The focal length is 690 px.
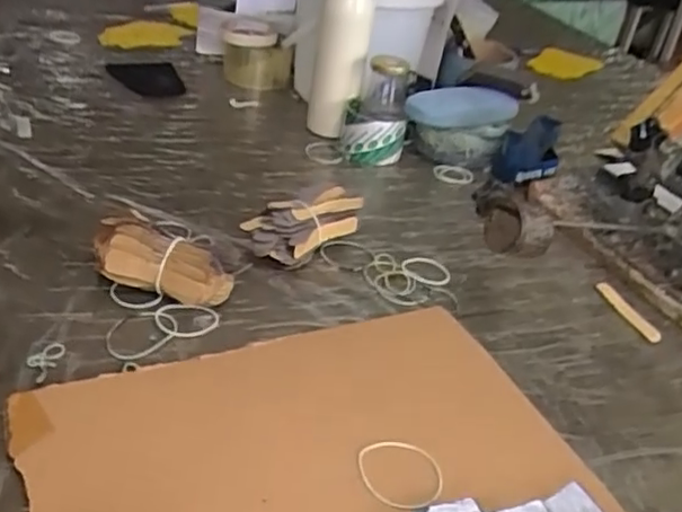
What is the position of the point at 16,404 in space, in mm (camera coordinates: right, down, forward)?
(-220, 100, 457)

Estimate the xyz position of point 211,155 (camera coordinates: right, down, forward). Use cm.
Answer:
(-15.6, -12.2, 82.6)

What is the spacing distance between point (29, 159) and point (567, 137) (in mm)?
742

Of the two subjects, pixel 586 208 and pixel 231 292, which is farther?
pixel 586 208

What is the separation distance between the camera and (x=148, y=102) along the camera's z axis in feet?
3.026

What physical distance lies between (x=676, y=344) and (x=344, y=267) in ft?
1.034

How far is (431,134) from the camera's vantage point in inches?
35.31

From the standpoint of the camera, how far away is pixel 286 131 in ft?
3.087

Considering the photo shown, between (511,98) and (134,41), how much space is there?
63.7 cm

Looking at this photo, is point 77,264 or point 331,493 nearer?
point 331,493

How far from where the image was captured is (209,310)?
0.583 m

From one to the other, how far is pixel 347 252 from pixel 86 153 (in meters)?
0.331

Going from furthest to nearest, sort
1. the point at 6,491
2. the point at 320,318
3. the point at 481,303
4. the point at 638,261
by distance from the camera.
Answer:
the point at 638,261 → the point at 481,303 → the point at 320,318 → the point at 6,491

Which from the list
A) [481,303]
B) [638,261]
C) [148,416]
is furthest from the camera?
[638,261]

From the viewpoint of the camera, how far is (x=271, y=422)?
48.3cm

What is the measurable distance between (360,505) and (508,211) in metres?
0.291

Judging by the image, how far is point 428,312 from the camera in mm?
631

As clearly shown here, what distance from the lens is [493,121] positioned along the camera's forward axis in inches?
34.44

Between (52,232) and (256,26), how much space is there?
527 millimetres

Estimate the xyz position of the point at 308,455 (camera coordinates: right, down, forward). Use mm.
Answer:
(-22, 133, 461)

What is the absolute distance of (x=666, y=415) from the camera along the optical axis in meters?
0.571

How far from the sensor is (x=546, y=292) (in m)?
0.696

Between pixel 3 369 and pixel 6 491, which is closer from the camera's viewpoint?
pixel 6 491
